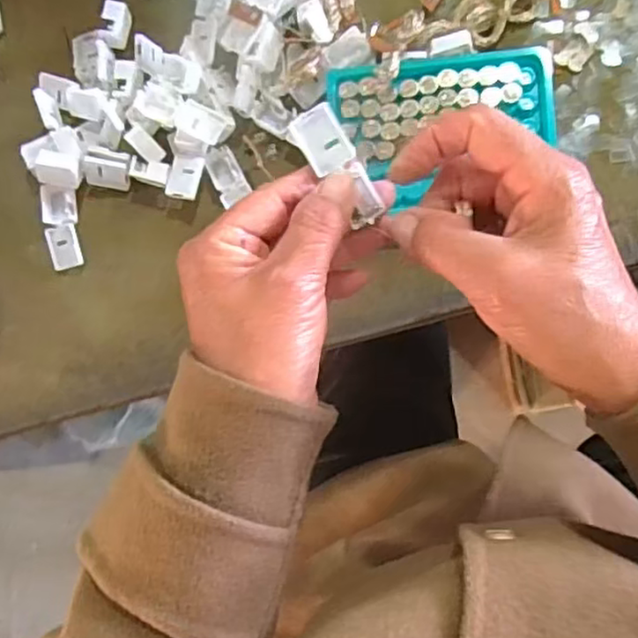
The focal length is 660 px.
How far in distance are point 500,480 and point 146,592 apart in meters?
0.227

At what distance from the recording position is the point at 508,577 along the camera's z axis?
0.236 meters

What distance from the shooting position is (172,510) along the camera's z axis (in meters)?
0.252

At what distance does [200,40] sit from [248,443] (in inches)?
10.94

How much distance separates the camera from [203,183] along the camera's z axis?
414 mm

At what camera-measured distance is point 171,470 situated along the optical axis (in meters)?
0.263

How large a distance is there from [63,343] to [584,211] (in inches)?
12.47

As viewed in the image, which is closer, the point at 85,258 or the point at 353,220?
the point at 353,220

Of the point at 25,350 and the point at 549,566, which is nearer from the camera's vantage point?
the point at 549,566

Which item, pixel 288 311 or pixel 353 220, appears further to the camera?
pixel 353 220

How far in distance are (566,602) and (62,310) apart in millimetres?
334

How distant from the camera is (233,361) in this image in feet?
0.860

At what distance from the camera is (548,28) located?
1.307ft

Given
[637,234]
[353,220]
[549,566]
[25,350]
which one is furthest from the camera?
[25,350]

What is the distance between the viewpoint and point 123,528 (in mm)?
266

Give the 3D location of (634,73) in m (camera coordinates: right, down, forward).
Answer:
(0.185, -0.144, 0.386)

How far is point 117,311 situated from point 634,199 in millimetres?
316

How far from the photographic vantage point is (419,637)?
224 millimetres

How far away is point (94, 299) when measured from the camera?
42.2 centimetres

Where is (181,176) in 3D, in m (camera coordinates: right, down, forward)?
(-0.083, -0.086, 0.409)

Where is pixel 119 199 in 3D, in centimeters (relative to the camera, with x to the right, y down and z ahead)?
(-12.7, -7.6, 42.9)

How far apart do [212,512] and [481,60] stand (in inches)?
11.48

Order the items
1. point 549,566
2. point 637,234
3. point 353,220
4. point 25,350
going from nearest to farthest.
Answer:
point 549,566, point 353,220, point 637,234, point 25,350
